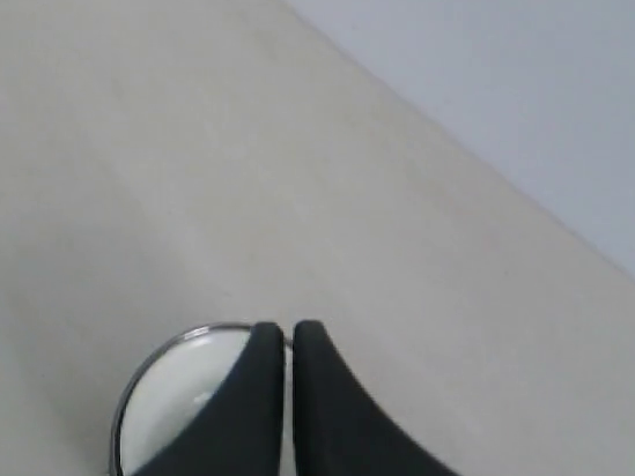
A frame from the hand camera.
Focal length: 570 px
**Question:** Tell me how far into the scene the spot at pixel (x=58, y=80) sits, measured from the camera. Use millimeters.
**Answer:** 588 millimeters.

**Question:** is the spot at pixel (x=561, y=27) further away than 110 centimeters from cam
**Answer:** No.

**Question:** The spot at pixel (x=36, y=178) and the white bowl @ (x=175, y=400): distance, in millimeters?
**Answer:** 260 millimeters.

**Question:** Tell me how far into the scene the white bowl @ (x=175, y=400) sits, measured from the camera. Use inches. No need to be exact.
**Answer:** 15 inches.

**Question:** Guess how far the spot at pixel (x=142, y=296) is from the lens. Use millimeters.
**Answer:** 458 millimeters.

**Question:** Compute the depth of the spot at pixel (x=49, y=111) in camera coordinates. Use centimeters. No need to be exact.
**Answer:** 56 centimeters.

